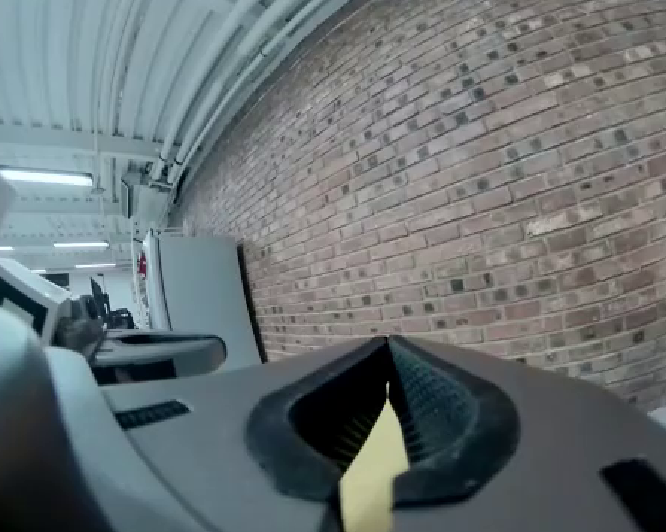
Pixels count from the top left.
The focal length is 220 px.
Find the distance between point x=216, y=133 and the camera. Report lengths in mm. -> 1937 mm
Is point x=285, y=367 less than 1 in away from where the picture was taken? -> no
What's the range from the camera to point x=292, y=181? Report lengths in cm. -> 116.2 cm
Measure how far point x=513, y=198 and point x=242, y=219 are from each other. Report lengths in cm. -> 163.4 cm
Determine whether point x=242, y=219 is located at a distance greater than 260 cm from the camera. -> no
